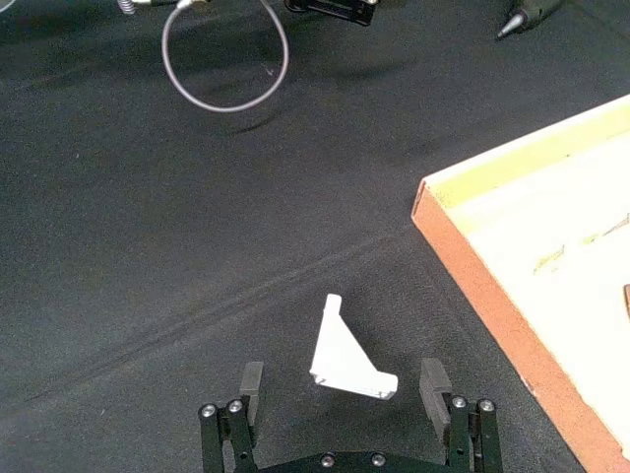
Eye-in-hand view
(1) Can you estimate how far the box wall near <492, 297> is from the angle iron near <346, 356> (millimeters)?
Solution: ~85 mm
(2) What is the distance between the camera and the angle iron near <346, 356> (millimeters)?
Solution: ~180 mm
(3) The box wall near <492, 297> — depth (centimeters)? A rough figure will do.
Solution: ~20 cm
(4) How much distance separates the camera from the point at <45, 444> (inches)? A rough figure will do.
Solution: ~8 in
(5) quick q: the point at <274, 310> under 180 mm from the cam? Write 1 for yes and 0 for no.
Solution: 0
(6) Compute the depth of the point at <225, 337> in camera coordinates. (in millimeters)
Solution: ~220 mm
